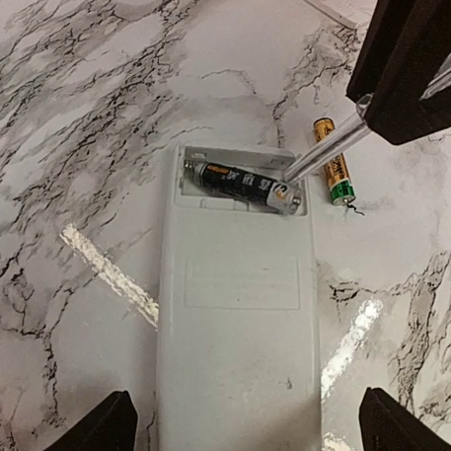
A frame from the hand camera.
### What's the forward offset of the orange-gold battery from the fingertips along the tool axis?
Roughly 0.075 meters.

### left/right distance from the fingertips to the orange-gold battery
Approximately 0.039 meters right.

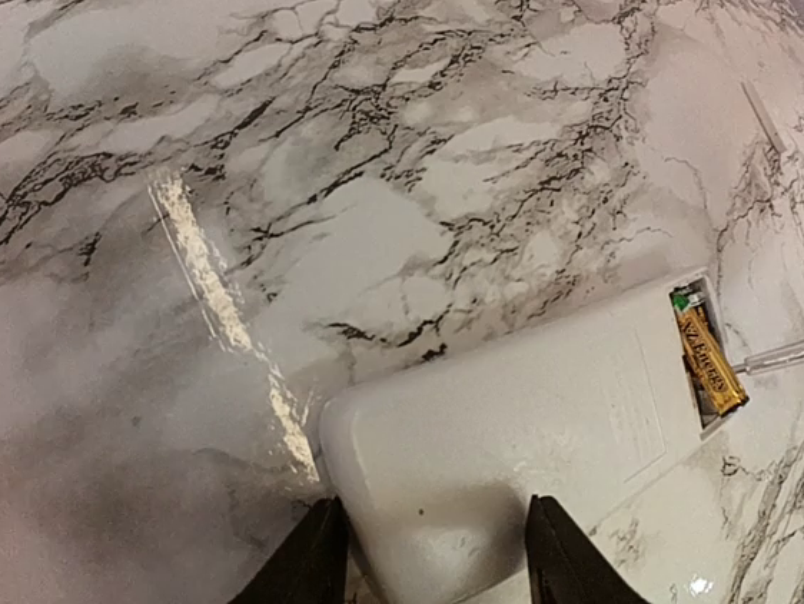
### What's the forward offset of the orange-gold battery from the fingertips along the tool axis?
Roughly 0.041 meters.

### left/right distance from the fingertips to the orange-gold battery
Approximately 0.082 meters right.

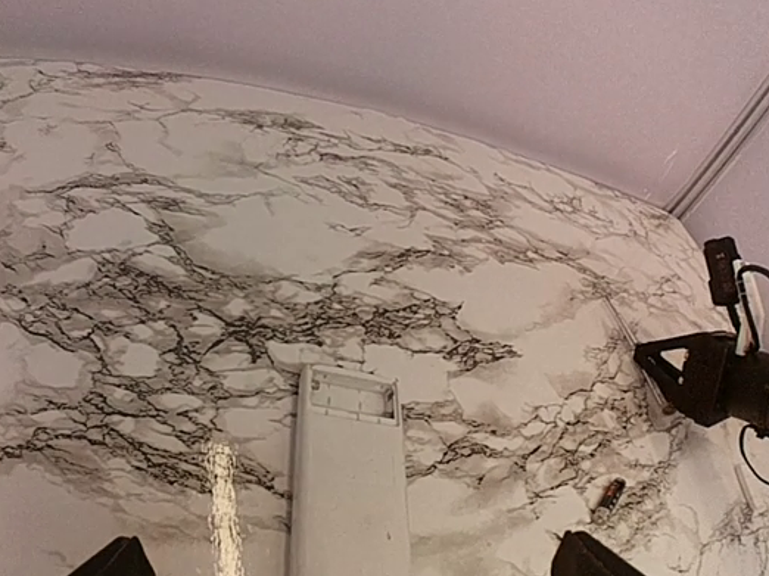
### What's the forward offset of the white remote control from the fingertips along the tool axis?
Roughly 0.112 meters.

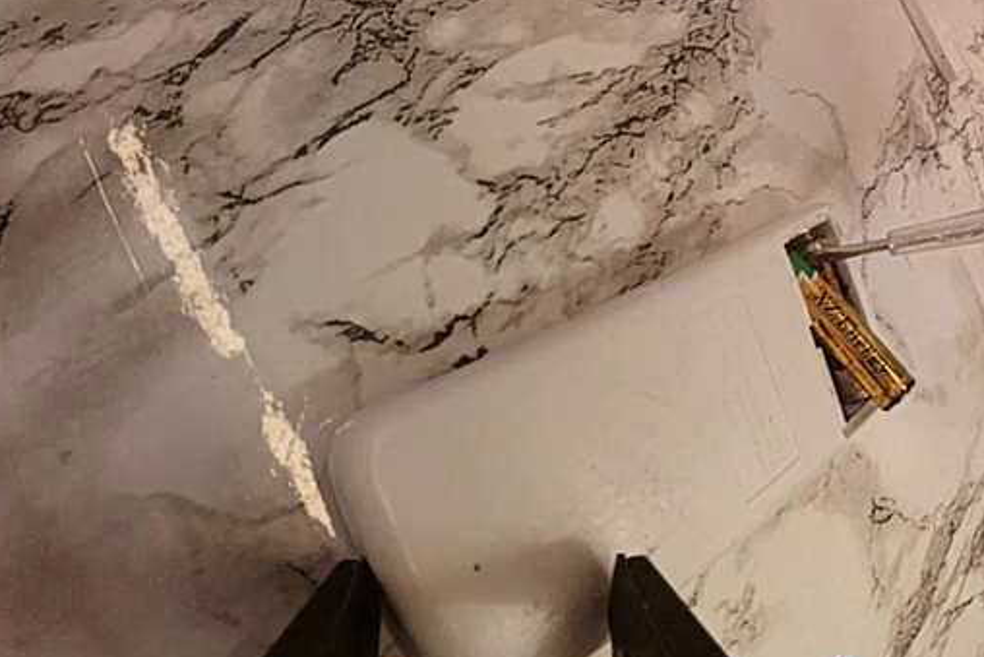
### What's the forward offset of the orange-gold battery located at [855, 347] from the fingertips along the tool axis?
Roughly 0.049 meters.

